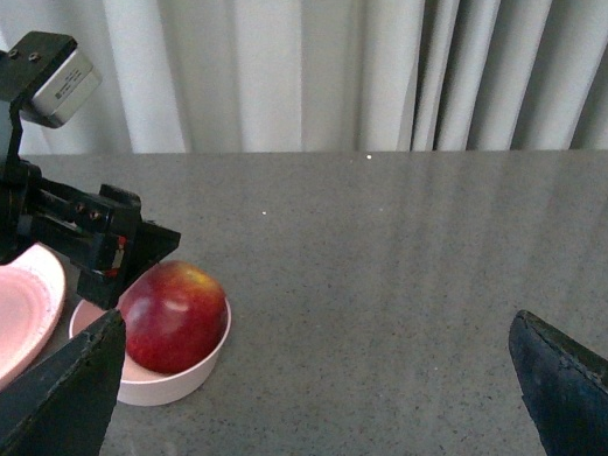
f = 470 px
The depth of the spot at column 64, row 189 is 262 millimeters.
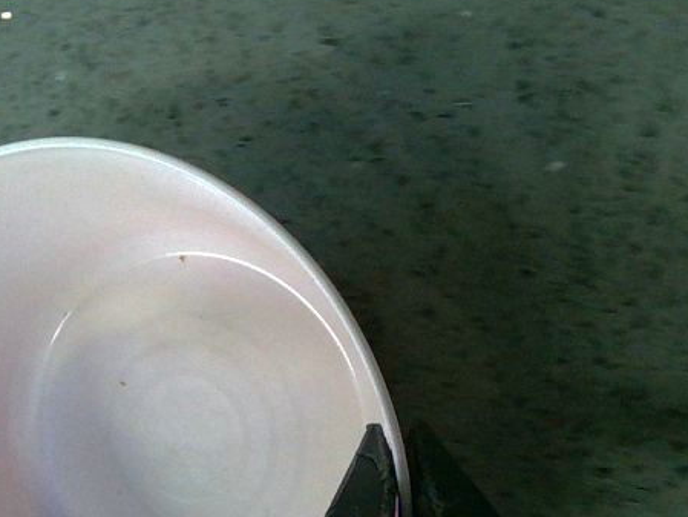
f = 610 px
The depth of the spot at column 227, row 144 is 166 millimeters.
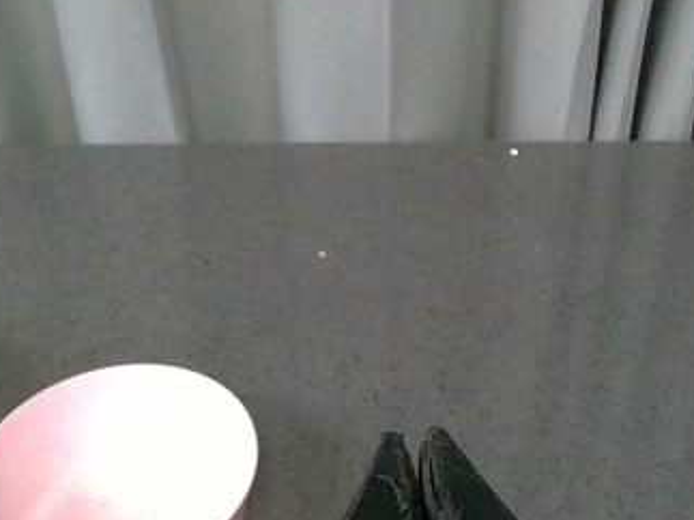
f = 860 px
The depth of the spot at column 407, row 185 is 683 millimeters.
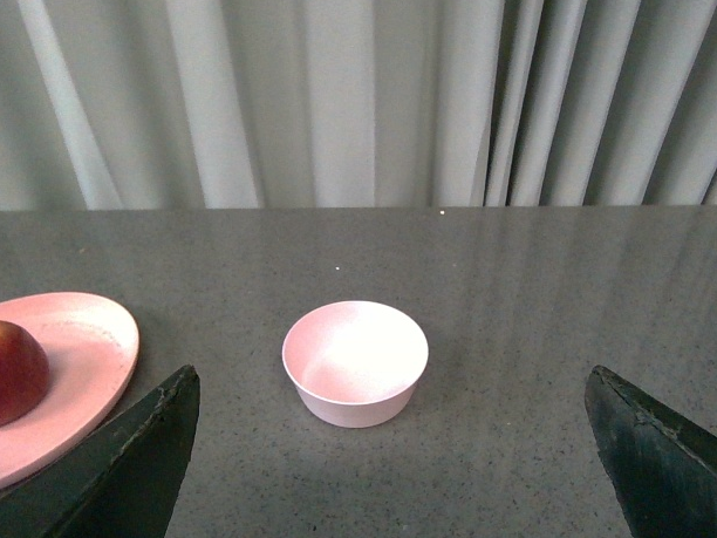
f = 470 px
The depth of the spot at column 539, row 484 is 337 millimeters.
